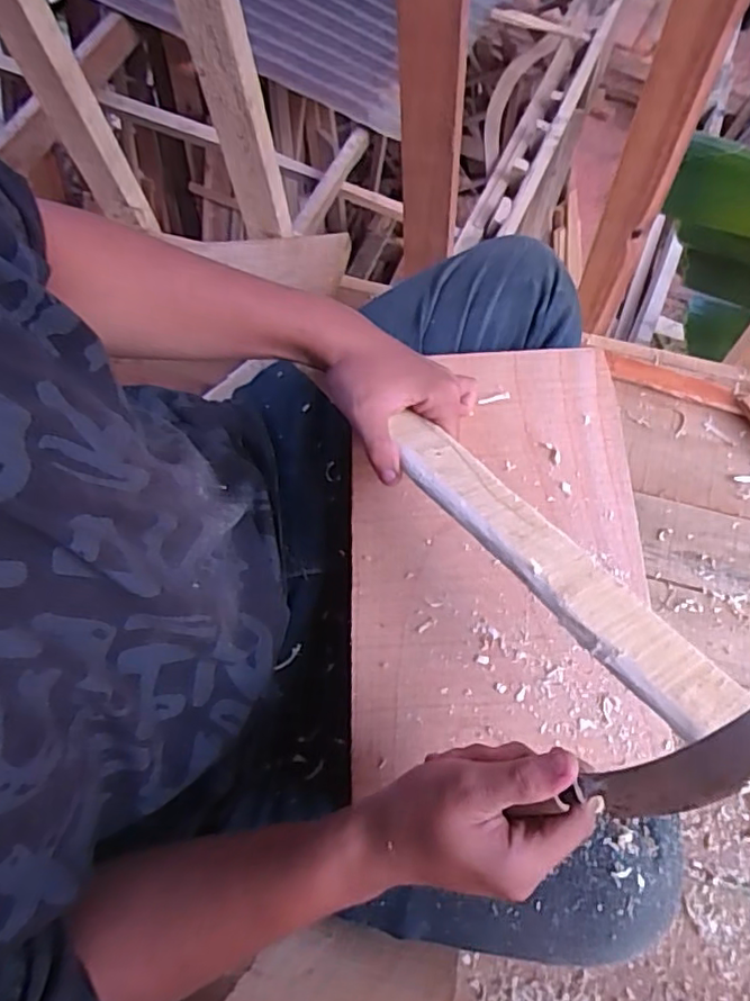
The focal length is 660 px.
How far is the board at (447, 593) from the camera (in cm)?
46.8
